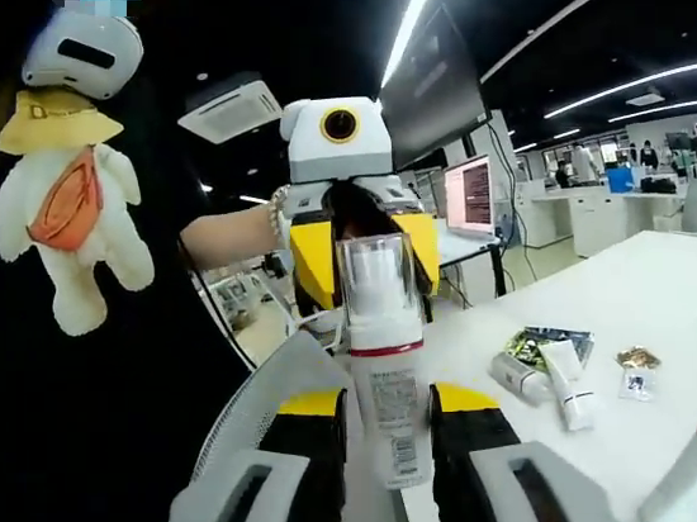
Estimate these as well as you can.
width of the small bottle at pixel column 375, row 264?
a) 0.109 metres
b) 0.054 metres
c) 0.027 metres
c)
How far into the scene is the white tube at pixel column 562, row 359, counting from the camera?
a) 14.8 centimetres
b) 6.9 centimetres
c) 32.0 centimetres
c)
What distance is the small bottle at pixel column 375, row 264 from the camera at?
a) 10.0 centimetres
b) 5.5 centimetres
a)
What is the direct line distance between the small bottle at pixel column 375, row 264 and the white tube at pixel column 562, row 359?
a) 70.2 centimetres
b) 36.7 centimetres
b)
